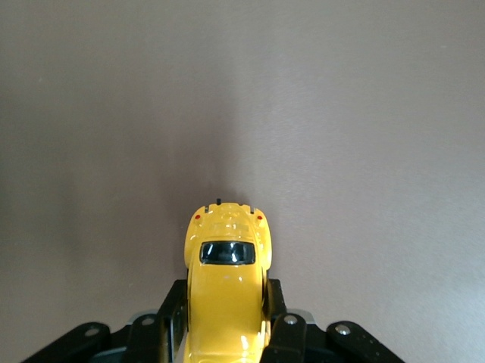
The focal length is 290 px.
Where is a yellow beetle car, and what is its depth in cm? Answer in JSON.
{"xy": [228, 240], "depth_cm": 13.7}
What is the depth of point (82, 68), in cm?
17.1
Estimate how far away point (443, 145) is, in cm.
19.1
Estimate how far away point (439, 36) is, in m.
0.18
